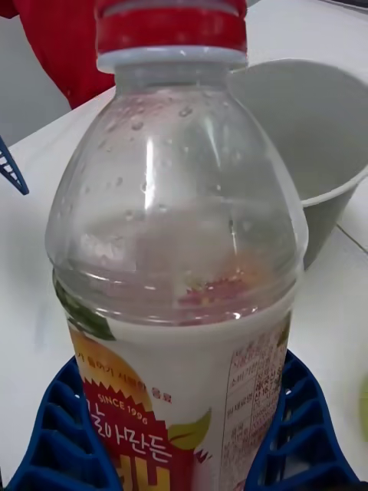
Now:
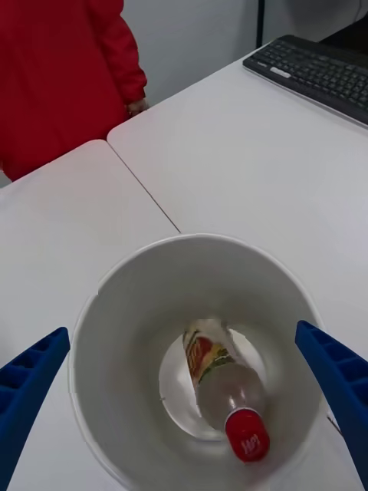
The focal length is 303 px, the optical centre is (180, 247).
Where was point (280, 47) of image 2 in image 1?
out of view
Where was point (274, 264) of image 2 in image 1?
[336, 70]
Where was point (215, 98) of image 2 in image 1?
[264, 20]
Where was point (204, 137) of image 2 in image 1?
[253, 54]
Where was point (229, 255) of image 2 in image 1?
[293, 80]
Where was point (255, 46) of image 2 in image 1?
out of view
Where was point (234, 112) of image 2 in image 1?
[282, 30]
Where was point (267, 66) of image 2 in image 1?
out of view
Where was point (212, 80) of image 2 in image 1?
[260, 5]
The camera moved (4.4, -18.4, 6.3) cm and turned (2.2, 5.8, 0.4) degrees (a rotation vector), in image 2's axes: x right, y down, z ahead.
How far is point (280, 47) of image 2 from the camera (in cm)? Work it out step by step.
Same point in image 1: out of view, so can't triangulate
Depth ≈ 77.2 cm
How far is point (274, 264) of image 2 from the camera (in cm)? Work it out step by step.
Same point in image 1: (336, 70)
Lens distortion: too large to triangulate
Depth ≈ 26.1 cm
